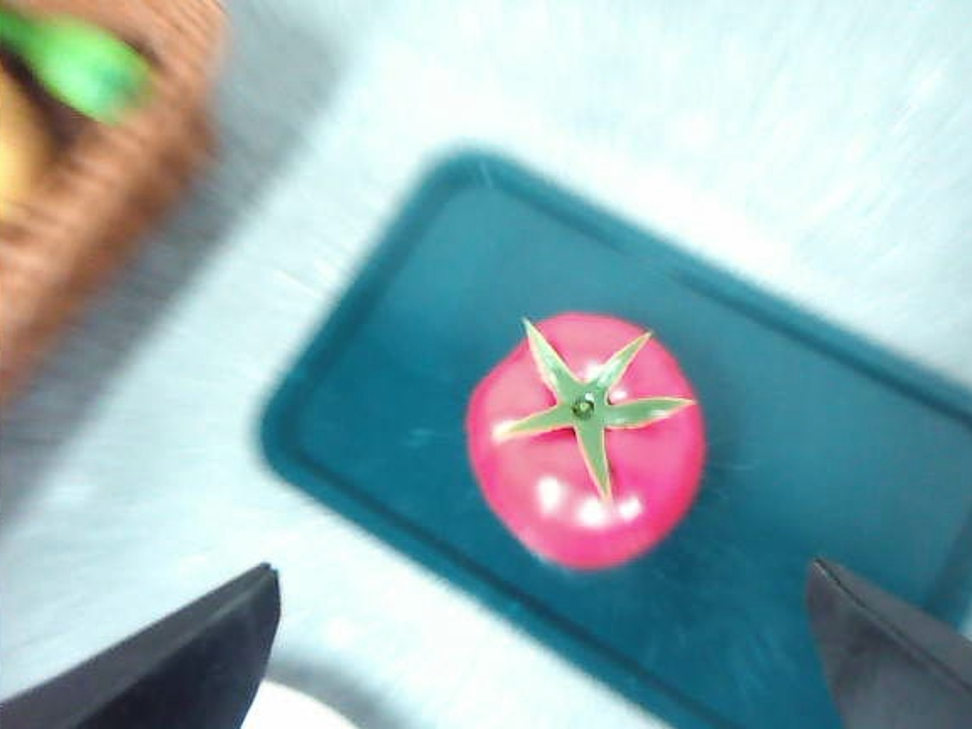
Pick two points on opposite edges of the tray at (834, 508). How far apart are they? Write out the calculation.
Physical size ≈ 15.8 cm
Edge pixels: (542, 641), (743, 282)
Apparent size = √((743 − 542)² + (641 − 282)²) = 411 px
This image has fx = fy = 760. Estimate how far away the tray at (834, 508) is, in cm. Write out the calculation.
Depth = focal length × physical size / apparent size = 760 × 15.8 / 411 = 29.2 cm
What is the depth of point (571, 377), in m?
0.225
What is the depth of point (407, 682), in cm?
27.7
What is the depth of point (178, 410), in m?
0.311
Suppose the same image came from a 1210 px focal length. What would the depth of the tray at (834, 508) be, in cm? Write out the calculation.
Depth = focal length × physical size / apparent size = 1210 × 15.8 / 411 = 46.5 cm
